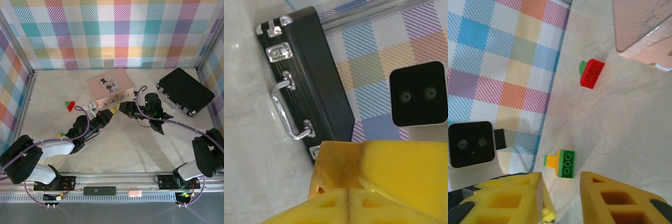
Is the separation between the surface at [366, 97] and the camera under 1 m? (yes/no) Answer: Yes.
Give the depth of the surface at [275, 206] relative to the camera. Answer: 0.413 m.
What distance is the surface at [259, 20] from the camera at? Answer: 0.509 m.
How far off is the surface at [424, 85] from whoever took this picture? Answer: 0.185 m.
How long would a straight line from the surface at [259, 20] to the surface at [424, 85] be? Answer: 0.403 m.
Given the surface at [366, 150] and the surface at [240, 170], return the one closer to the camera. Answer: The surface at [366, 150].
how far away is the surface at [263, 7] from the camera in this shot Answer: 0.541 m.
